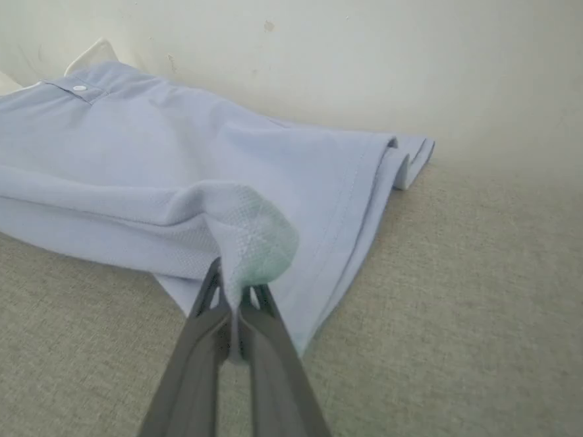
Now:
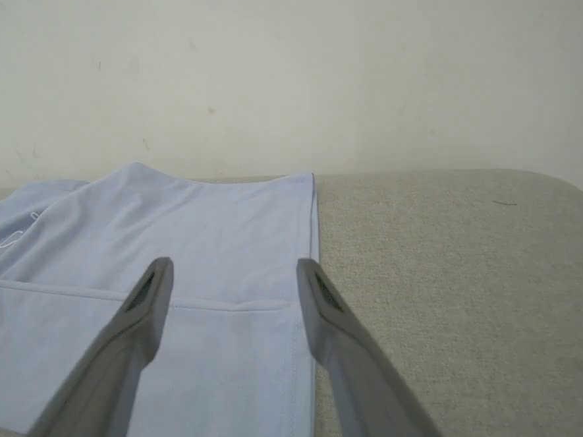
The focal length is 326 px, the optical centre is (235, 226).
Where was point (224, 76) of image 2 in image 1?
out of view
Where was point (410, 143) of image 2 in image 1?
[554, 141]
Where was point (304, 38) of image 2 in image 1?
out of view
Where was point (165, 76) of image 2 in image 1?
out of view
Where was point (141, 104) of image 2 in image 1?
[165, 6]
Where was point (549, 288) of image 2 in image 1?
out of view
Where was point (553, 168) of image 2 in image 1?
out of view
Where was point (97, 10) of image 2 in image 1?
out of view
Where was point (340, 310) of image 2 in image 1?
on the gripper
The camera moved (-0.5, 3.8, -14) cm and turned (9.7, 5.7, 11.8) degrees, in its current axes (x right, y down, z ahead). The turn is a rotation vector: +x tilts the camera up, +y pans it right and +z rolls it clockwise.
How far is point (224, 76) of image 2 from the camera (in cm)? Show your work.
Same point in image 1: out of view, so can't triangulate
Depth by eye ≈ 45.4 cm
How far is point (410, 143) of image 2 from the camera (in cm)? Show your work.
Same point in image 1: (554, 141)
Lens distortion: too large to triangulate
Depth by eye ≈ 47.8 cm
